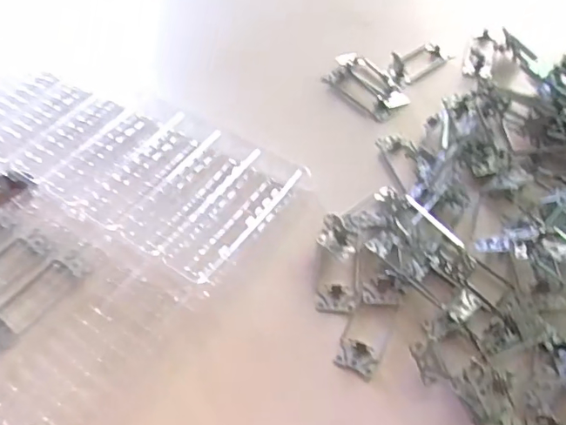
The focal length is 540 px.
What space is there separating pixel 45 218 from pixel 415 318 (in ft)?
1.209

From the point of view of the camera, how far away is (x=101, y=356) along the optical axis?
0.444 m

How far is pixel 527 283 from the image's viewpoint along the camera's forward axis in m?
0.477

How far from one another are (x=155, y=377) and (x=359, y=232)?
0.226 m

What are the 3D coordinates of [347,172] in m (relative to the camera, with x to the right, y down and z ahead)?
(0.069, -0.042, 0.570)

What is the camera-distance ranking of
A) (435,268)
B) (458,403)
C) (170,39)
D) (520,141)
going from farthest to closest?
(170,39) > (520,141) > (435,268) > (458,403)

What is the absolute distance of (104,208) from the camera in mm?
540

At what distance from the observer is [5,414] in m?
0.416

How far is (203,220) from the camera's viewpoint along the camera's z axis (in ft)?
1.749

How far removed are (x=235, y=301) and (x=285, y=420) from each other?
11.2 cm

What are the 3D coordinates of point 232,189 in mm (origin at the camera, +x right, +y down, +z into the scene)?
(-52, -24, 554)

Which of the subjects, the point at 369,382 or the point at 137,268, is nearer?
the point at 369,382

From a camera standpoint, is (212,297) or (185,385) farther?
(212,297)

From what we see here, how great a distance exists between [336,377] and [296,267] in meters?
0.109

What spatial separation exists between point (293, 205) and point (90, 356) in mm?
231

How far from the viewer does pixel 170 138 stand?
0.602 metres

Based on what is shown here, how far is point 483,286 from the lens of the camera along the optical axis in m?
0.481

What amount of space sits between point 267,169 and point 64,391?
0.940 ft

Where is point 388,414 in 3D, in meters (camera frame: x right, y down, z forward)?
(0.081, 0.155, 0.411)

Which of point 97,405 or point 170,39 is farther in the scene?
point 170,39

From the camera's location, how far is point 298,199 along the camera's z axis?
544 mm

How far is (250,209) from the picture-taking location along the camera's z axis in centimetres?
54.0

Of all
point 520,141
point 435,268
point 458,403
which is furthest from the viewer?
point 520,141
